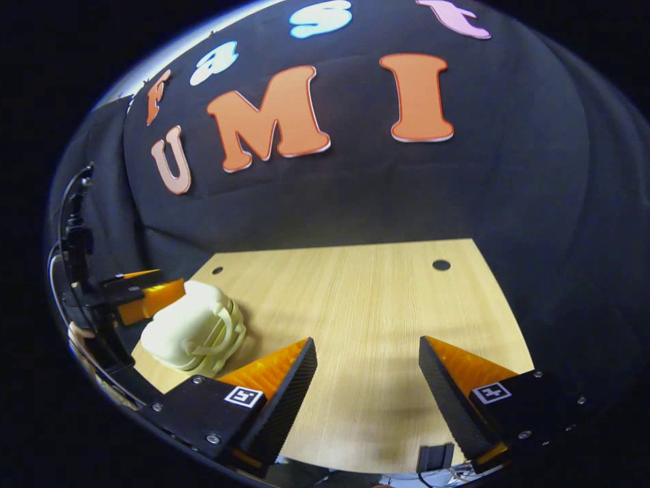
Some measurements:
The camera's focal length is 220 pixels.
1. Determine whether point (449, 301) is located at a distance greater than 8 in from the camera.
yes
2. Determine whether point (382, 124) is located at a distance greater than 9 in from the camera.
yes
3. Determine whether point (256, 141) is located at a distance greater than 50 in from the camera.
no
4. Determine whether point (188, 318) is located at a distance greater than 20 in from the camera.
no
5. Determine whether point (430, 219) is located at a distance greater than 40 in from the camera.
no
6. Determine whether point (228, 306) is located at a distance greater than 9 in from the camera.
yes
